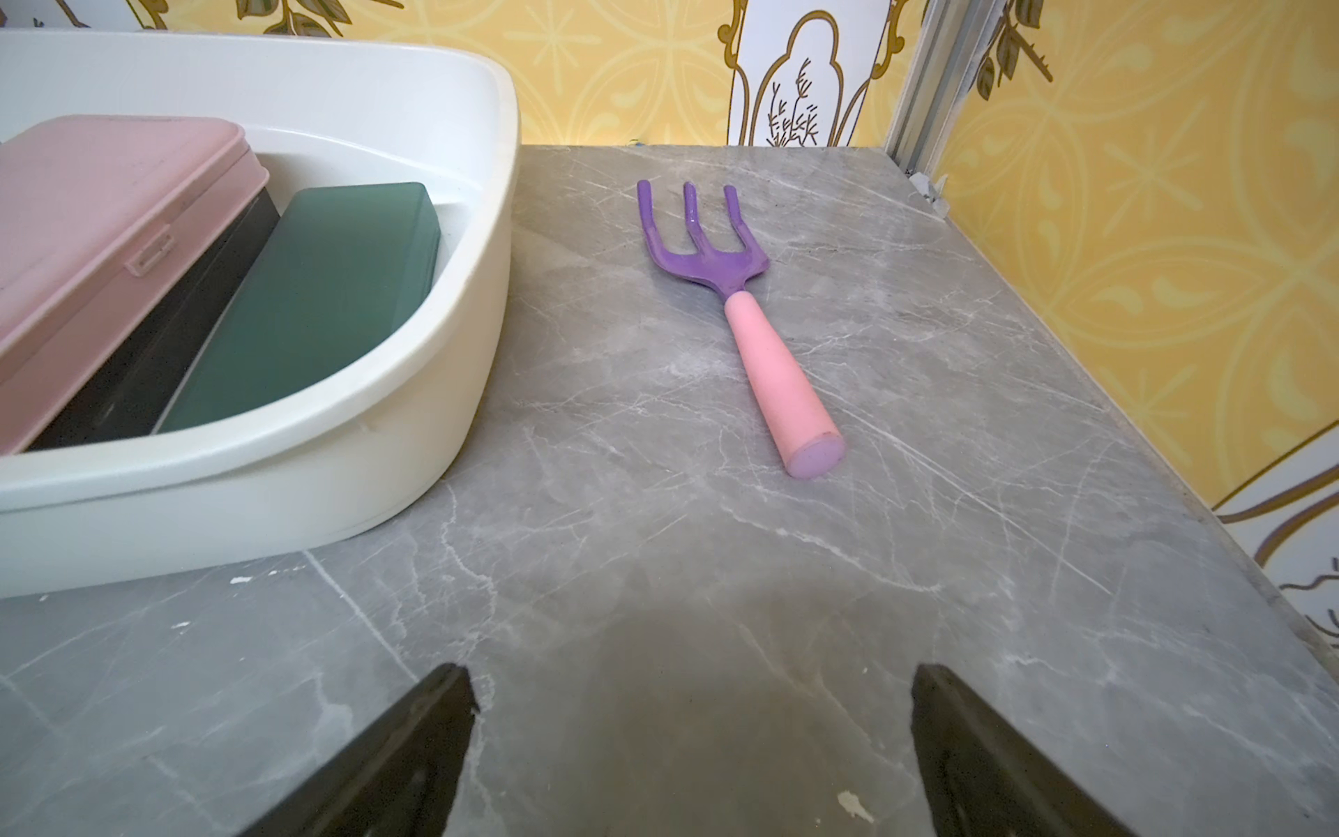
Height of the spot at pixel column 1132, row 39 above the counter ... 10.8cm
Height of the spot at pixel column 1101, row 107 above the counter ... 7.6cm
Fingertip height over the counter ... 6.5cm
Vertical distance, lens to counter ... 17.0cm
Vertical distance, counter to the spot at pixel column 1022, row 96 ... 6.0cm
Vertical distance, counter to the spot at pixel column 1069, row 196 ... 3.0cm
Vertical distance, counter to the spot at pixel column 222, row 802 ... 0.0cm
